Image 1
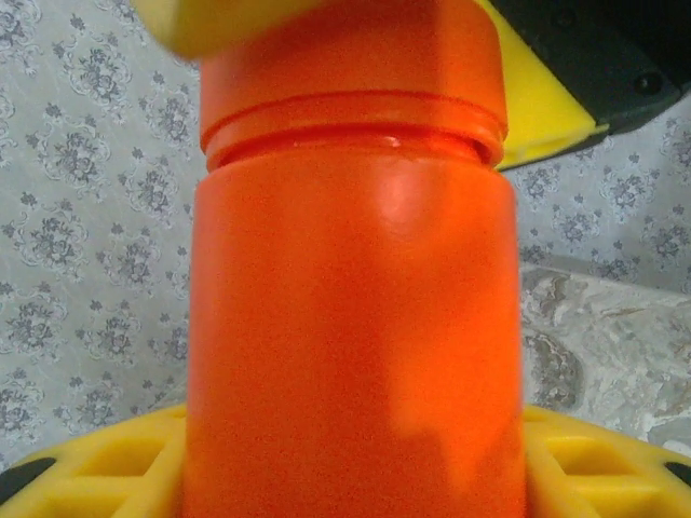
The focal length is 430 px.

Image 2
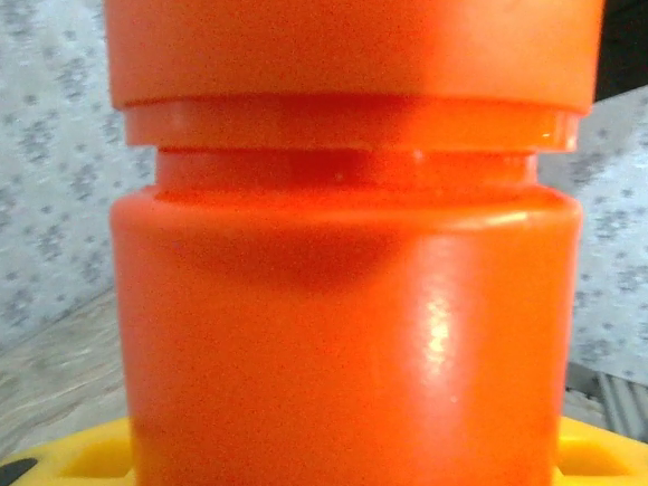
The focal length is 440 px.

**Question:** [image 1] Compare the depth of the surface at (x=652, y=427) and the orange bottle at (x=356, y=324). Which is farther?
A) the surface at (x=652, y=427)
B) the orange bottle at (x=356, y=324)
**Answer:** A

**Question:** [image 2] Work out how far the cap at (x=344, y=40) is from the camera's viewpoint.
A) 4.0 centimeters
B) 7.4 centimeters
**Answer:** A

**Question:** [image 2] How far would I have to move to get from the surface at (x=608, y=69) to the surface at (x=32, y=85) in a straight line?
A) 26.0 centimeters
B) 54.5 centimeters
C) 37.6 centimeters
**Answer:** B

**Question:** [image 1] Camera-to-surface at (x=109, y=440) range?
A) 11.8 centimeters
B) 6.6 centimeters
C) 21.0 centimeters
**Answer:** B

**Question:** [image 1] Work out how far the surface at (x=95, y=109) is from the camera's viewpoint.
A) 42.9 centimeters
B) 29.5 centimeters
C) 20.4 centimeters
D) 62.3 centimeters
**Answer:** A

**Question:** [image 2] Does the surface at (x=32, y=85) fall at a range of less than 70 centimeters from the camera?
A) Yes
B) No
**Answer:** A

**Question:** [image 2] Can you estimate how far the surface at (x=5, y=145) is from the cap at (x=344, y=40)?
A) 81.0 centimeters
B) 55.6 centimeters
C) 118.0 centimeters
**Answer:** B

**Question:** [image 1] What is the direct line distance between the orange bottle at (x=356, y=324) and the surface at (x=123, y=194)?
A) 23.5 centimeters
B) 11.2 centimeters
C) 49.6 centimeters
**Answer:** C

